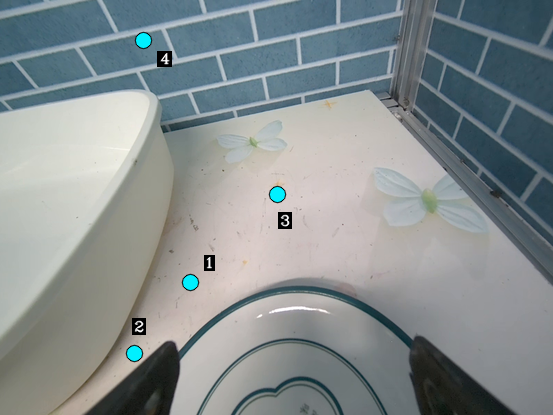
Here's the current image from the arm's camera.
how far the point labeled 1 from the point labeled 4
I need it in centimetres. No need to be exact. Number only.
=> 34
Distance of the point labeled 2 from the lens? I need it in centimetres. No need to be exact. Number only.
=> 18
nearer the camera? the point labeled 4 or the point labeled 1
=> point labeled 1
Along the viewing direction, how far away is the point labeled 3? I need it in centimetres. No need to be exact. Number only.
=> 27
